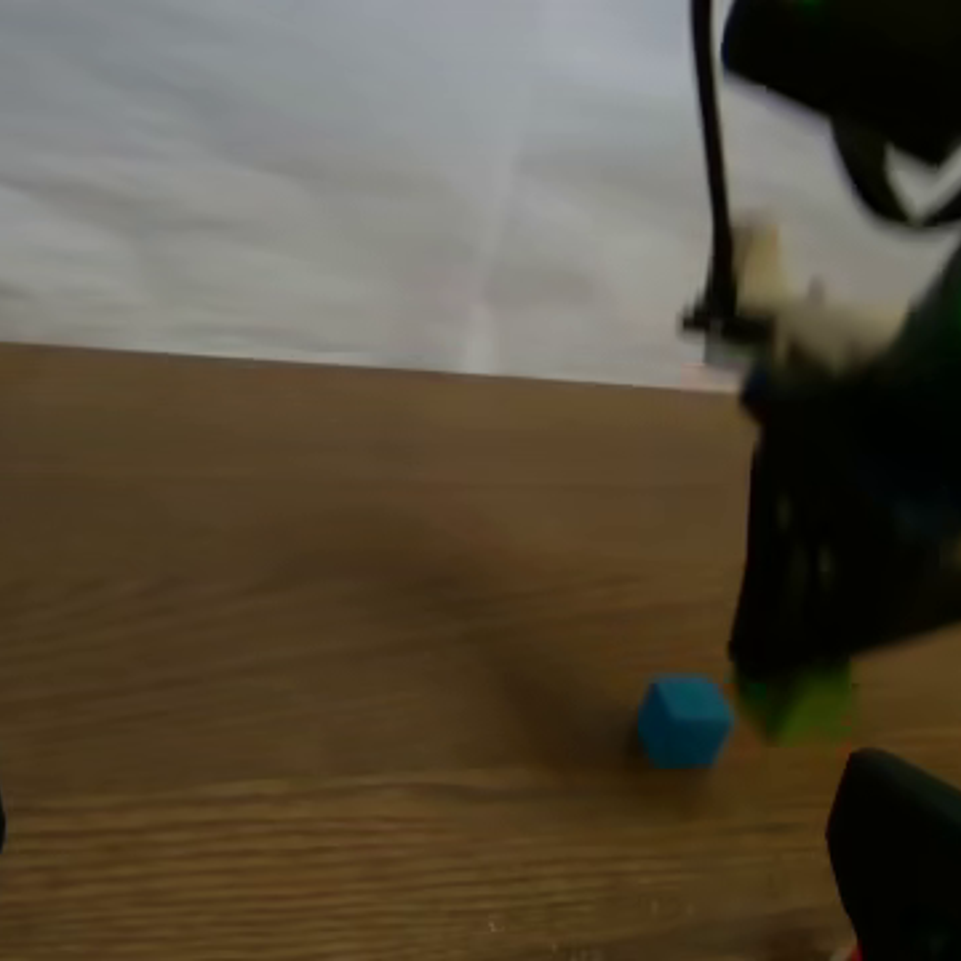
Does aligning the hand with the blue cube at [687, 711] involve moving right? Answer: yes
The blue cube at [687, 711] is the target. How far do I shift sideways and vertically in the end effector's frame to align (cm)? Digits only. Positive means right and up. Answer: (10, -16)
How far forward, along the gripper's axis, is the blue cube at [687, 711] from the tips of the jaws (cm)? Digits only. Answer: 21
